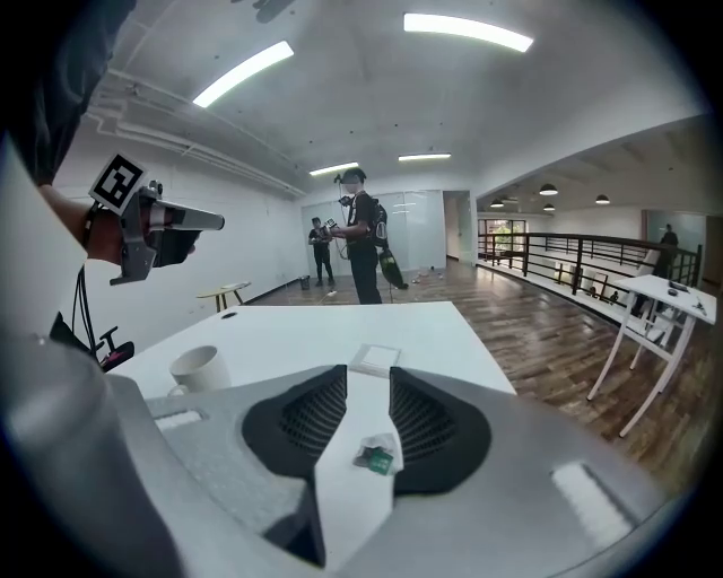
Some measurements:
> depth from camera for the flat square grey-framed tile at (375, 359)
(Unit: feet)
Approximately 0.9ft
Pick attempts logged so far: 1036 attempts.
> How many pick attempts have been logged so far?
So far, 1036 attempts have been logged.
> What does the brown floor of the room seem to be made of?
Wood or wood-look planks.
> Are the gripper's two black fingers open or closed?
The gripper is open, with a gap between its fingers.
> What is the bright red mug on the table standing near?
The mug on the table is not red; it is white or off-white, and it stands near the gripper's left side.
> Camera distance of the spot at (266, 210) (feet)?
Approximately 11.0ft
> So which is further, the spot at (480, 224) or the spot at (277, 195)?
The spot at (480, 224)
